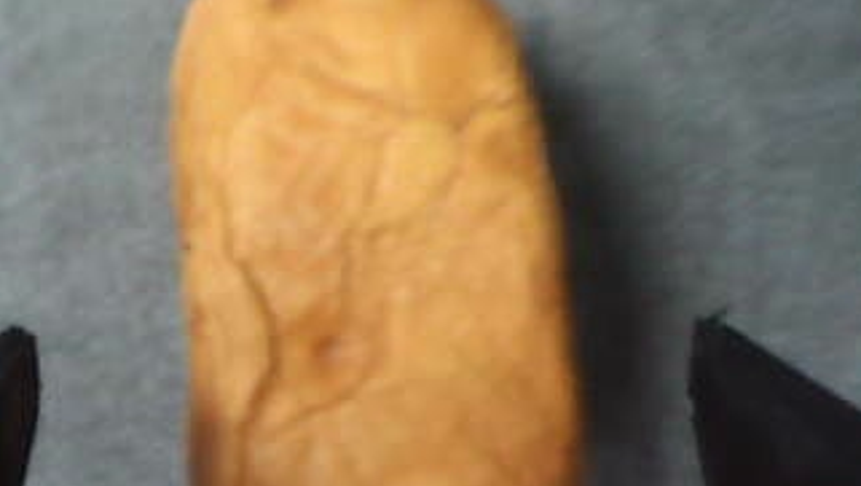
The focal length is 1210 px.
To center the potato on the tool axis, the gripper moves 0.1 cm to the right and 0.8 cm down.
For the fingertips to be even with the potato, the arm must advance 0.6 cm.
